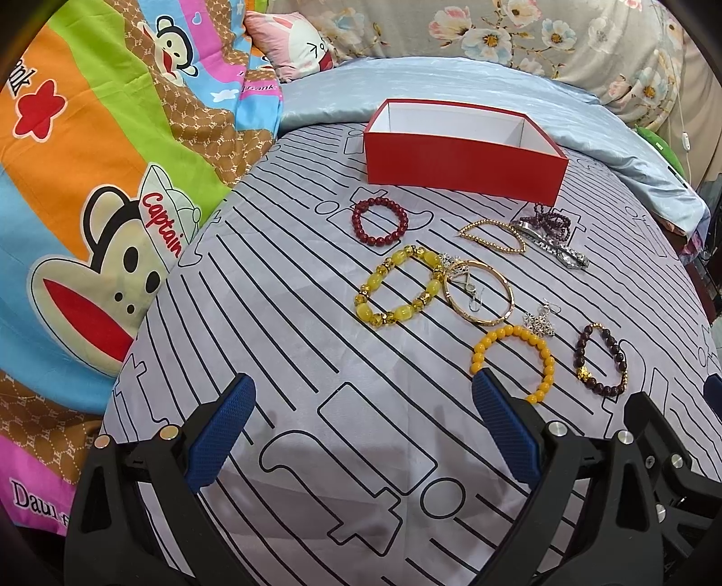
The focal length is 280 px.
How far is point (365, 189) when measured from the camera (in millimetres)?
300

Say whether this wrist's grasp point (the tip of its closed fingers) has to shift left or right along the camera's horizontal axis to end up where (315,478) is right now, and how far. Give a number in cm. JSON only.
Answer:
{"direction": "left", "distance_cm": 2.6}

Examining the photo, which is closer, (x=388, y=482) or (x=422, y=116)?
(x=388, y=482)

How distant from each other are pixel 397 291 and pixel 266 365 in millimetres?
112

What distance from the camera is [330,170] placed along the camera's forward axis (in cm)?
33.7

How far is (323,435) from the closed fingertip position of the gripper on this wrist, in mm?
59

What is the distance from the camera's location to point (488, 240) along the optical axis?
0.235 meters

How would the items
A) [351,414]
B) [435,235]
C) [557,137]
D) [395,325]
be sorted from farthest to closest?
1. [557,137]
2. [435,235]
3. [395,325]
4. [351,414]

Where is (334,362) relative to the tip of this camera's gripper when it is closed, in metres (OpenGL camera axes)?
(-0.018, -0.011, -0.050)

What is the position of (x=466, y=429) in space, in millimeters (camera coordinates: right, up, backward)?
(63, -81, -143)

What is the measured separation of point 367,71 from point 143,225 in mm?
880

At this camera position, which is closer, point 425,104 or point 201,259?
point 201,259

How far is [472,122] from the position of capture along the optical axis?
0.356m

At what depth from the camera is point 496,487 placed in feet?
0.383

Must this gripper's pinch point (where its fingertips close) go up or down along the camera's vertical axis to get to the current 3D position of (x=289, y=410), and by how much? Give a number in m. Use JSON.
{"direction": "down", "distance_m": 0.040}

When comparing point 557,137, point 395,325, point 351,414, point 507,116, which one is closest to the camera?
point 351,414

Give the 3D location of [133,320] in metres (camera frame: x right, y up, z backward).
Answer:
(-0.230, -0.028, -0.210)

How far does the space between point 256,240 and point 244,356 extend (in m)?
0.125

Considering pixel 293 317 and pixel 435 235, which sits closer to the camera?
pixel 293 317

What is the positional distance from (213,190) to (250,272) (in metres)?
0.205

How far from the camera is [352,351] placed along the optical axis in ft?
0.604

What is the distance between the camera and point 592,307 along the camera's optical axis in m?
0.180

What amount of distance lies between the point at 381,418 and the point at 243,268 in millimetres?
178

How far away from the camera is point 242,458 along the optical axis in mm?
140

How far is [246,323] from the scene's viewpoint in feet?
0.671

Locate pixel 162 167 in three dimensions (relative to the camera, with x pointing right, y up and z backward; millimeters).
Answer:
(-230, 146, -236)

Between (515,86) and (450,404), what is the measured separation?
3.399ft
